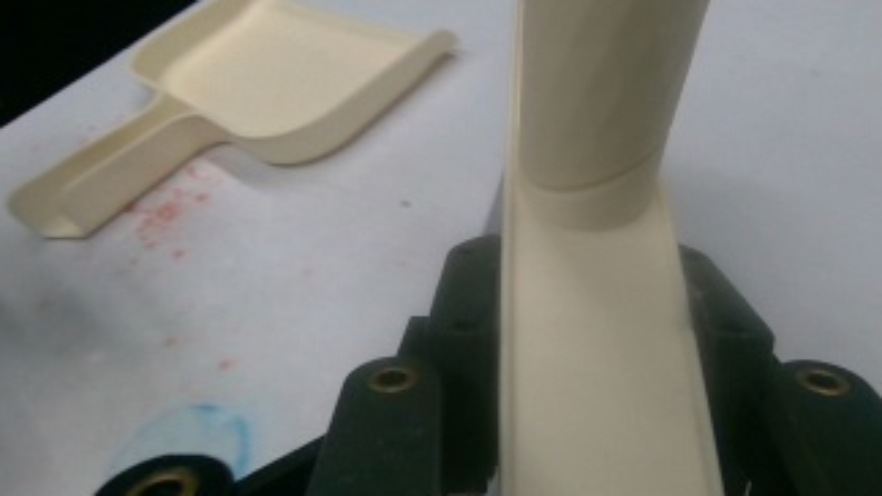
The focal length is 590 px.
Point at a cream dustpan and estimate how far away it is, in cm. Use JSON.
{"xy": [276, 72], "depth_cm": 31.0}
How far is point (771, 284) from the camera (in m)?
0.169
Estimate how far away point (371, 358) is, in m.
0.184
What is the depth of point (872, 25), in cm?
23.0
